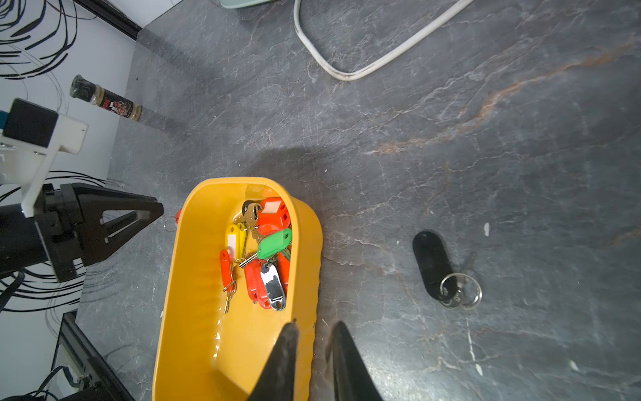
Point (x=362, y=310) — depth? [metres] roughly 0.20 metres
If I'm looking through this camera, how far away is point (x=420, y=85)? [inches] roughly 8 inches
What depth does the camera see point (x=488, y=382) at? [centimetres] roughly 15 centimetres
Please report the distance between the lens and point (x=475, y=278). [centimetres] roughly 16 centimetres
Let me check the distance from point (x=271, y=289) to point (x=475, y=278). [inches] roughly 7 inches
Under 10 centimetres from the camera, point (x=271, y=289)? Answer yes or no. no
